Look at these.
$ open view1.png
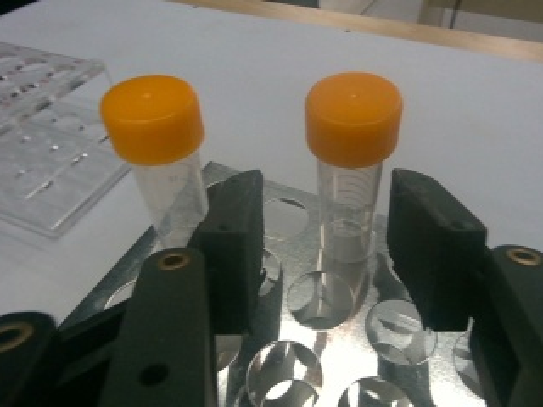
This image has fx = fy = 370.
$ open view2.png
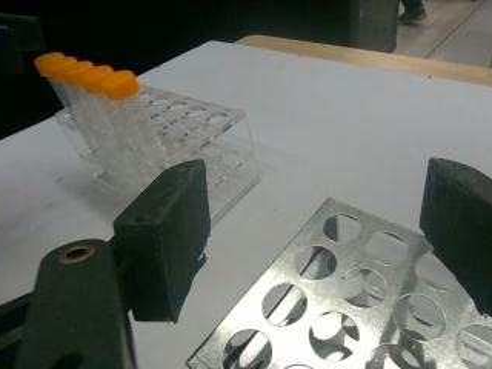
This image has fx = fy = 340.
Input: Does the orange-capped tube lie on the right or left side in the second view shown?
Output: left
